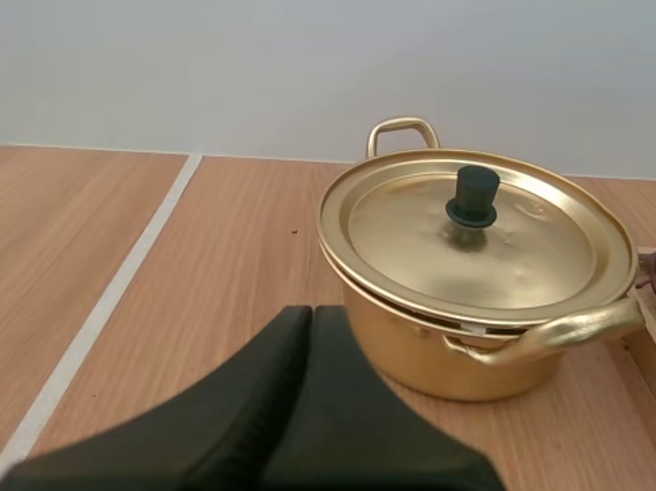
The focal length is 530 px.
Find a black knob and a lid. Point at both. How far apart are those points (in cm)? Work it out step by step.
Black knob: pixel (471, 207), depth ≈ 27.9 cm
Lid: pixel (510, 247), depth ≈ 27.1 cm
Difference across the image ≈ 2.8 cm
Depth difference = 27.9 − 27.1 = 0.8 cm
Straight-line distance = √(difference across the image² + depth difference²) = √(2.8² + 0.8²) = 2.9 cm
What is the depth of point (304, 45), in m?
0.442
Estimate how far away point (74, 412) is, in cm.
25.6
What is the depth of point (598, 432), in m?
0.264
